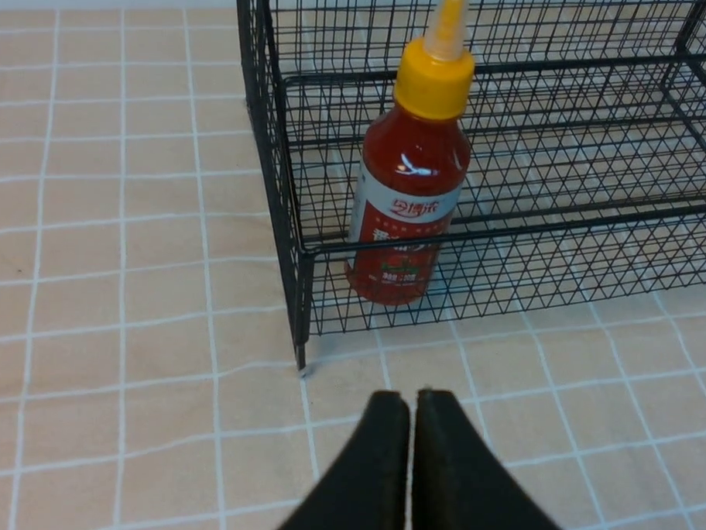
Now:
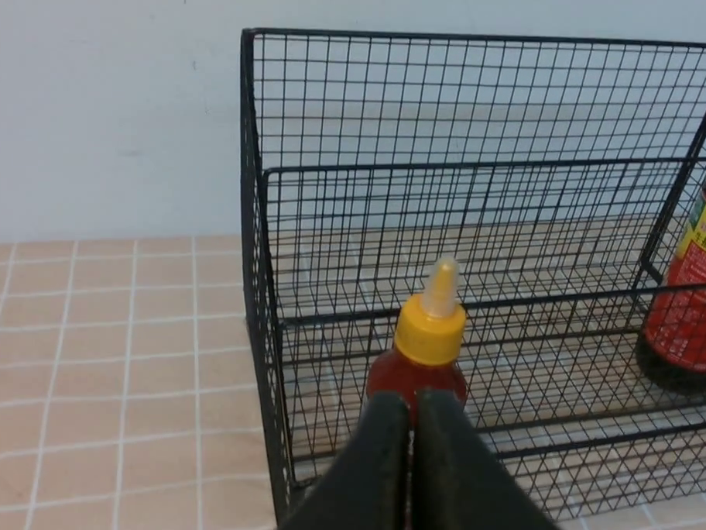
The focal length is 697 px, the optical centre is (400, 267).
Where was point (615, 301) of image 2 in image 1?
[646, 84]
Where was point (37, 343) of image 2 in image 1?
[25, 119]
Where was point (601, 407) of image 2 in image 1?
[622, 194]
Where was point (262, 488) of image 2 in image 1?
[271, 270]
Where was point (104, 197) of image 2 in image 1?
out of view
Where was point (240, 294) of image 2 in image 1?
[238, 73]
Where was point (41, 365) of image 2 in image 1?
[31, 142]
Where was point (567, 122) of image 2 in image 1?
out of view
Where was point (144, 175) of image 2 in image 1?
out of view
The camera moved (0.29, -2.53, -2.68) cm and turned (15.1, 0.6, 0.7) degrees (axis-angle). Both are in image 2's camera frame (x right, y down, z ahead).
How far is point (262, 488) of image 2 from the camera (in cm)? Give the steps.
In image 1: (271, 270)
Lens distortion: small
With the camera's turn undone = (271, 270) rotated by (-15.1, -0.6, -0.7) degrees = (260, 460)
Disparity in y = 460 - 488 = -28 px
Pixels from centre = 460 - 267 = 193 px
Depth = (focal length * move down - pixels from centre * move ahead) / disparity = (697 * (-2.53) - 193 * (-2.68)) / (-28) = (-1763.41 - (-517.24)) / (-28) = -1246.17 / (-28) = 44.5 cm
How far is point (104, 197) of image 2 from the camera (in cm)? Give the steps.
In image 1: out of view, so can't triangulate
Depth ~ 60.2 cm
